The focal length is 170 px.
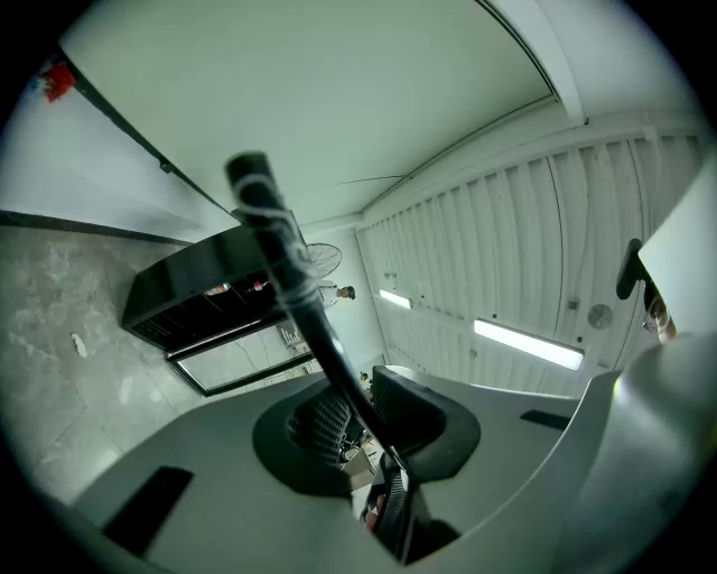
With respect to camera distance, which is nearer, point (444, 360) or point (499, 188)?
point (499, 188)

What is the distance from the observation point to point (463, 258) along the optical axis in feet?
6.158

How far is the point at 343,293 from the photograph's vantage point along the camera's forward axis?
2515mm

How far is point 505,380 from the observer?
1.655 meters

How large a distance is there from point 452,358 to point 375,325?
2.525 meters

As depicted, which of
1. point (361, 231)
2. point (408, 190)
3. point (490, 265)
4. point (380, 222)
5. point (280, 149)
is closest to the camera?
point (280, 149)

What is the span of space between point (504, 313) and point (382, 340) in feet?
12.797

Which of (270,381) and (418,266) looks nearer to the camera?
(270,381)

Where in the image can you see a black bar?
[294, 279]

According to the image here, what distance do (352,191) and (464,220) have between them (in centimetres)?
136.0

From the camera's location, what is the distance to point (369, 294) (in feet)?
15.257

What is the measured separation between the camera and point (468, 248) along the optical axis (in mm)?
1749

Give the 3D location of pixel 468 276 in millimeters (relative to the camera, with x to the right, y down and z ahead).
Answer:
(1348, -123, 1880)

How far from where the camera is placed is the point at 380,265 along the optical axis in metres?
4.031

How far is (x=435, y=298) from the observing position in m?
2.627

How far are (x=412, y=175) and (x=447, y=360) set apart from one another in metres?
3.038

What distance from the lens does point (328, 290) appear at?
2.475 meters

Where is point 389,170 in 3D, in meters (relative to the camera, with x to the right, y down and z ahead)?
(0.303, -1.186, 1.527)
